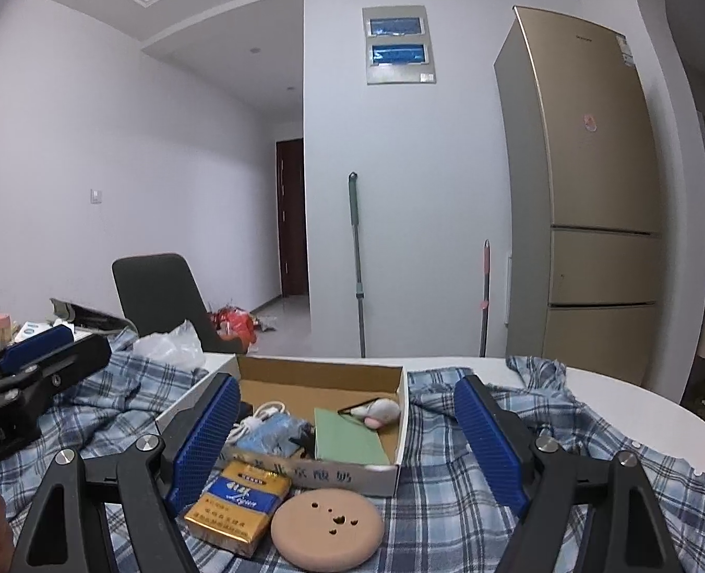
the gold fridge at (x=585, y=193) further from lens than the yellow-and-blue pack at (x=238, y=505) yes
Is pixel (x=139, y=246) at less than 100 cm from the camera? no
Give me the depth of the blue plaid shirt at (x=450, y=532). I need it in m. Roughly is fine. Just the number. 0.18
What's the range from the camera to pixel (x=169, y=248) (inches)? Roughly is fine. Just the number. 86
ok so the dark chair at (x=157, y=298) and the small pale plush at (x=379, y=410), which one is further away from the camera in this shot dark chair
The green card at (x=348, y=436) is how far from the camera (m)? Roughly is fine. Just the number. 0.28
